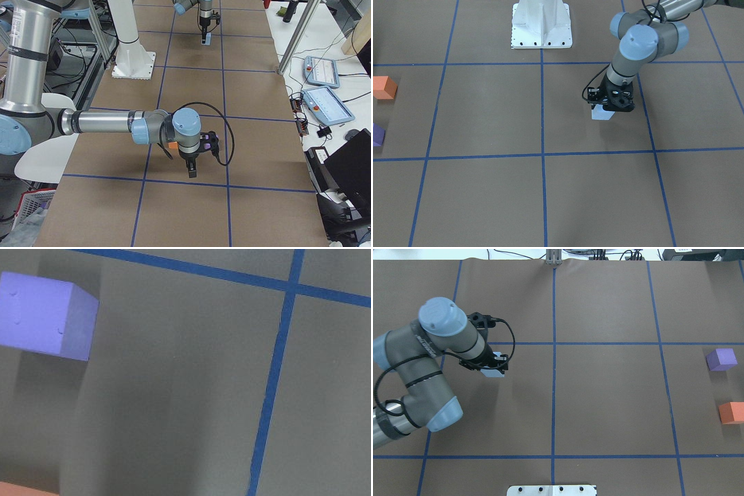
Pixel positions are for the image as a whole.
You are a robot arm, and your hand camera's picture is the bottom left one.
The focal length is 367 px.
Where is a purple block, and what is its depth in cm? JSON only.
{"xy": [43, 315], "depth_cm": 29.9}
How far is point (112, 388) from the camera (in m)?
0.355
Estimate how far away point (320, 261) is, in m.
0.357
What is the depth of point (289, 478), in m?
0.348
